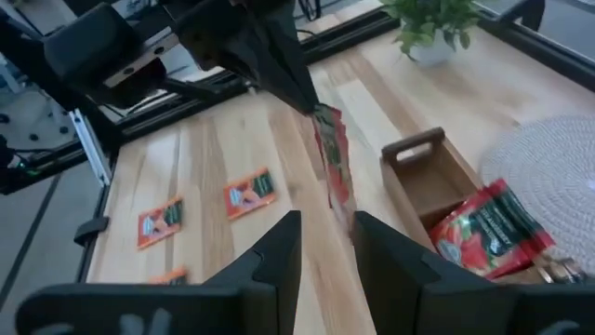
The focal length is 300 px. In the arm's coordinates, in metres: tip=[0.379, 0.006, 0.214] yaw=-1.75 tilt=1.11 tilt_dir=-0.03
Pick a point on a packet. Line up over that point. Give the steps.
Packet: pixel (333, 167)
Where the gripper would land: below the image
Offset right in the image ≈ 0.000 m
Offset up in the image ≈ 0.051 m
Image right, in the arm's axes = (cos(yaw), sin(yaw)) = (cos(-1.75), sin(-1.75)) = (-0.178, -0.984)
Image up, in the arm's axes = (-sin(yaw), cos(yaw)) = (0.984, -0.178)
Move = offset right × image right + offset up × image up = 0.000 × (-0.178, -0.984) + 0.051 × (0.984, -0.178) = (0.050, -0.009) m
New position = tip + move = (0.379, 0.006) + (0.050, -0.009) = (0.429, -0.003) m
Distance to move = √(0.050² + (-0.009)²) = 0.051 m
Lined up to begin with (within 0.02 m)? 0.051 ≥ 0.02, so no
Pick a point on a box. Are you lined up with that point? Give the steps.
Box: pixel (423, 181)
Where the gripper would land: below the image
Offset right in the image ≈ 0.081 m
Offset up in the image ≈ 0.171 m
Image right, in the arm's axes = (cos(yaw), sin(yaw)) = (cos(-1.75), sin(-1.75)) = (-0.178, -0.984)
Image up, in the arm's axes = (-sin(yaw), cos(yaw)) = (0.984, -0.178)
Move = offset right × image right + offset up × image up = 0.081 × (-0.178, -0.984) + 0.171 × (0.984, -0.178) = (0.154, -0.110) m
New position = tip + move = (0.379, 0.006) + (0.154, -0.110) = (0.533, -0.104) m
Distance to move = √(0.154² + (-0.110)²) = 0.189 m
Lined up (within 0.02 m)? 0.189 ≥ 0.02, so no
